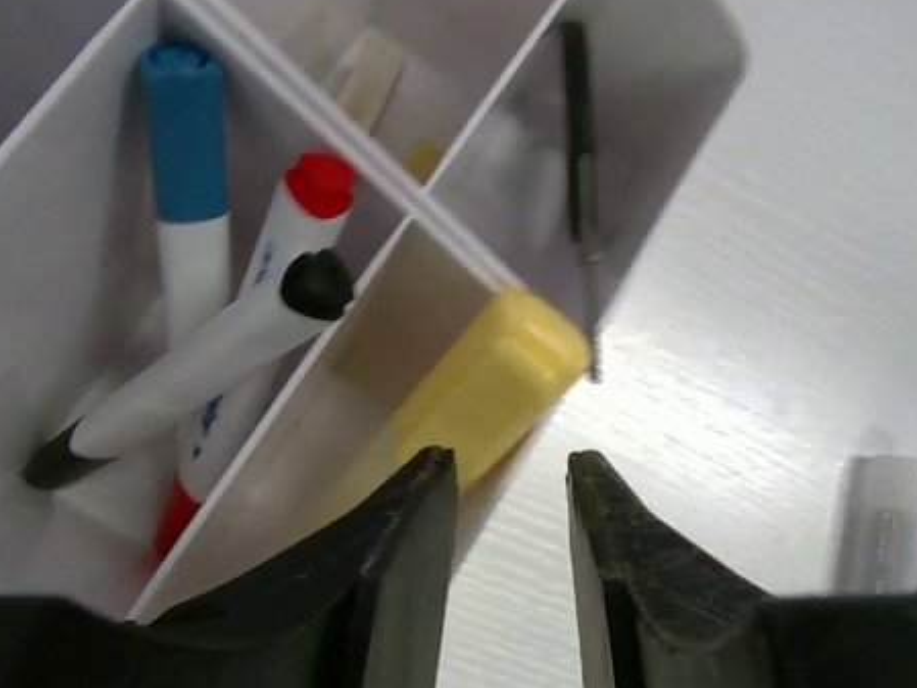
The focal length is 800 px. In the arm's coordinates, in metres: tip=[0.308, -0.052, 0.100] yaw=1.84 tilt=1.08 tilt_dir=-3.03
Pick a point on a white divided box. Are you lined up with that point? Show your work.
White divided box: pixel (23, 309)
Where the gripper would land if lowered straight down: (490, 468)
Offset right in the picture ≈ -0.087 m
Offset up in the picture ≈ 0.028 m
Picture right, in the arm's axes = (cos(yaw), sin(yaw)) = (cos(1.84), sin(1.84)) = (-0.266, 0.964)
Picture up, in the arm's axes = (-sin(yaw), cos(yaw)) = (-0.964, -0.266)
Move = offset right × picture right + offset up × picture up = -0.087 × (-0.266, 0.964) + 0.028 × (-0.964, -0.266) = (-0.004, -0.091) m
Target = tip + move = (0.308, -0.052) + (-0.004, -0.091) = (0.304, -0.143) m
Length of the move = √((-0.004)² + (-0.091)²) = 0.091 m
Lined up (within 0.02 m)? 0.091 ≥ 0.02, so no
